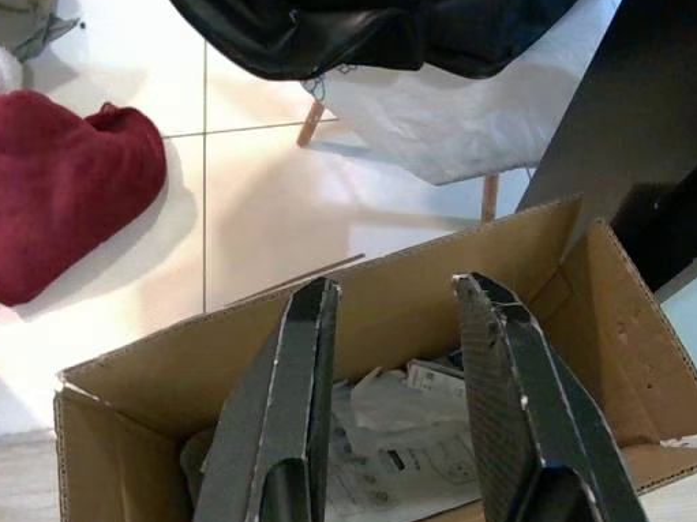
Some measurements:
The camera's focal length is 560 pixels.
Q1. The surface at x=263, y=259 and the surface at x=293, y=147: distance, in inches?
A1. 8.9 in.

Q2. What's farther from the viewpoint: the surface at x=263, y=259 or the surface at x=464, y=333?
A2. The surface at x=263, y=259.

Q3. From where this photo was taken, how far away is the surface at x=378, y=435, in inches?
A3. 24.6 in.

